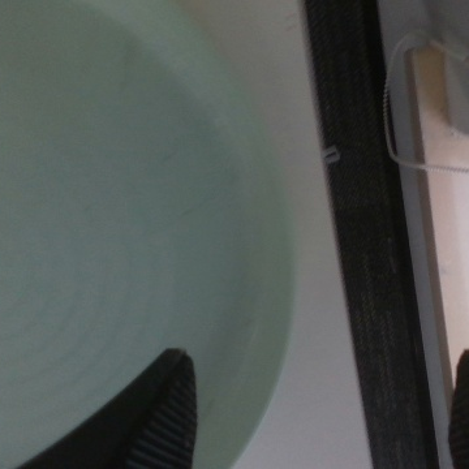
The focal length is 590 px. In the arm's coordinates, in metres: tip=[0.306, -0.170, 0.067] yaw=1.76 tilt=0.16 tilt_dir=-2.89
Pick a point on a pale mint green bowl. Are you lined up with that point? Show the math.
Pale mint green bowl: at (59, 248)
Where the gripper would land: (316, 289)
Gap right in the image: about -0.078 m
Gap up in the image: about 0.015 m
Image right, in the arm's axes = (cos(yaw), sin(yaw)) = (cos(1.76), sin(1.76)) = (-0.188, 0.982)
Image up, in the arm's axes = (-sin(yaw), cos(yaw)) = (-0.982, -0.188)
Move = gap right * image right + gap up * image up = -0.078 * (-0.188, 0.982) + 0.015 * (-0.982, -0.188) = (0.000, -0.079) m
Goal = tip + move = (0.306, -0.170) + (0.000, -0.079) = (0.306, -0.249) m
Length of the move = sqrt(0.000^2 + (-0.079)^2) = 0.079 m
Lined up (within 0.02 m)? 0.079 >= 0.02, so no
